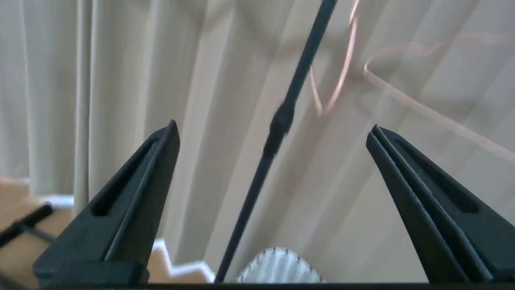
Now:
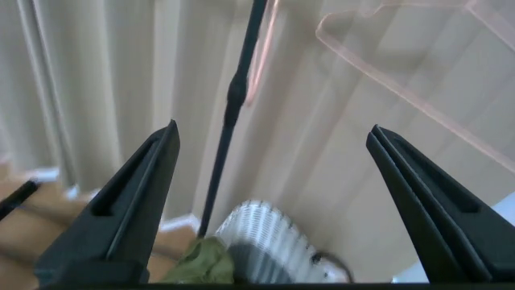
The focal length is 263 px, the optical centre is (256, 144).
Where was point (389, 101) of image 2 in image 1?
[434, 150]
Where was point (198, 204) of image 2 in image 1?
[213, 251]
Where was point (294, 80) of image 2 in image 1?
[331, 121]
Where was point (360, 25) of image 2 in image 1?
[405, 69]
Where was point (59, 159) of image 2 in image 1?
[78, 187]
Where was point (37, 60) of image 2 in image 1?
[81, 86]
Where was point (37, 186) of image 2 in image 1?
[52, 210]
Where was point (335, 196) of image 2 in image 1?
[367, 254]
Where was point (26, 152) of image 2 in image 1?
[48, 177]
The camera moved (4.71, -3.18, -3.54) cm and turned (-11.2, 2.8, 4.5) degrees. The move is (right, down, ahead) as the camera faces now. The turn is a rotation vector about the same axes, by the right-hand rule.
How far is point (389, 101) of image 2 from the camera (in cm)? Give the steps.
In image 1: (434, 150)
Lens distortion: small
Corrected for the turn = (434, 150) rotated by (11.2, -2.8, -4.5) degrees = (417, 85)
Shift in x = 417 - 389 = 28 px
Pixels from centre = 417 - 256 = 161 px
Depth = (focal length × move right - pixels from centre × move ahead) / shift = (263 × 4.71 - 161 × (-3.54)) / 28 = (1238.73 - (-569.94)) / 28 = 1808.67 / 28 = 64.6 cm
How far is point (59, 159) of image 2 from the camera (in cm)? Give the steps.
In image 1: (78, 187)
Lens distortion: small
Corrected for the turn = (78, 187) rotated by (11.2, -2.8, -4.5) degrees = (64, 150)
Shift in y = 150 - 159 = -9 px, too small to triangulate
Depth ≈ 94.5 cm
